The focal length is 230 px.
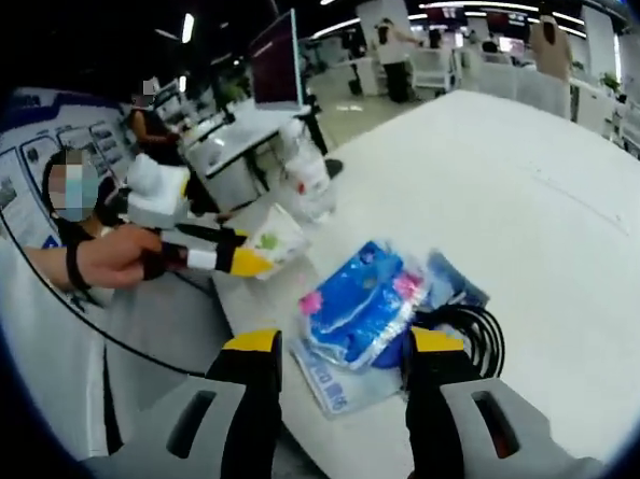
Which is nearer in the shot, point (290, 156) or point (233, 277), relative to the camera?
point (290, 156)

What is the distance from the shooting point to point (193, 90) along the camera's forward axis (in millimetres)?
2935

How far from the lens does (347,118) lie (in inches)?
116.30

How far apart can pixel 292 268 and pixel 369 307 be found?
15.1cm

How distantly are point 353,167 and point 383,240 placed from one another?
0.23 m

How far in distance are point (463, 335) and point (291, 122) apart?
341 millimetres

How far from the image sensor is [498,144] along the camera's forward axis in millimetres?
394

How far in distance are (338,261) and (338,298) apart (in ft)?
0.27

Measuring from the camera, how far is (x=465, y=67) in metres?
2.56

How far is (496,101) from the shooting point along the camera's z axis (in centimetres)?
59.4

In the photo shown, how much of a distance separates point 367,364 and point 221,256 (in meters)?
0.19

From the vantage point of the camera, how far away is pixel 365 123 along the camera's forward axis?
8.699 feet

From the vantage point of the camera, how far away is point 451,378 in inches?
2.33

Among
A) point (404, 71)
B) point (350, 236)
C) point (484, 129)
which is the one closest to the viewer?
point (350, 236)

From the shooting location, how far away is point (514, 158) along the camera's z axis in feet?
1.13

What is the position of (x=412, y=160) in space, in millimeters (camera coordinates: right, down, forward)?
(196, -169, 443)

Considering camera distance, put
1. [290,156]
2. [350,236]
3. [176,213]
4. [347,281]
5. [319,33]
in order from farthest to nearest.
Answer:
[319,33] → [350,236] → [290,156] → [347,281] → [176,213]

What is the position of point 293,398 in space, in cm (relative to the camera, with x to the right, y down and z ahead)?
(-3.3, 17.9, 21.0)

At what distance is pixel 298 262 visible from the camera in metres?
0.35

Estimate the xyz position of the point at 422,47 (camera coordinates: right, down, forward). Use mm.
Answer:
(1279, -2475, 1942)

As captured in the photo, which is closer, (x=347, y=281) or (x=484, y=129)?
(x=347, y=281)

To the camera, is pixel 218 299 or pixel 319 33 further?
pixel 319 33

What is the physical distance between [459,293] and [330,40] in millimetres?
4856
